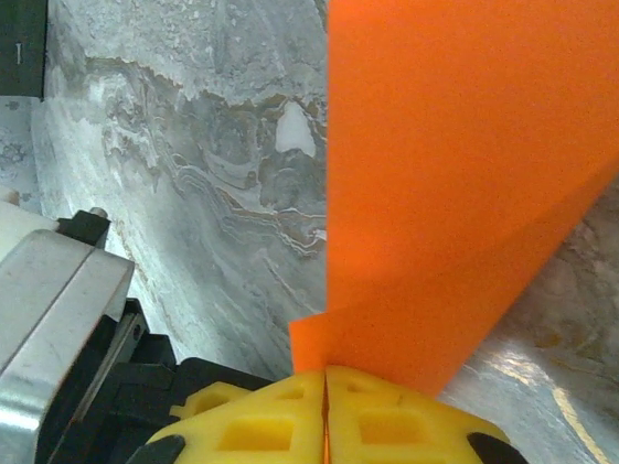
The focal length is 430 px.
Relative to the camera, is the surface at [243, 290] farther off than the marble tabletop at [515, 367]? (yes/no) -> yes
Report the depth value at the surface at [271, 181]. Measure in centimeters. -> 16.0 centimeters
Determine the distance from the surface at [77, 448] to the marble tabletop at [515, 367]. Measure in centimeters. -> 11.9 centimeters
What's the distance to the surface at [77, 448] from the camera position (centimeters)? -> 12.2 centimeters
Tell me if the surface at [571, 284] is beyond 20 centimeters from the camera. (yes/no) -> no
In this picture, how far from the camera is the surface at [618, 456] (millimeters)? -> 84 millimeters
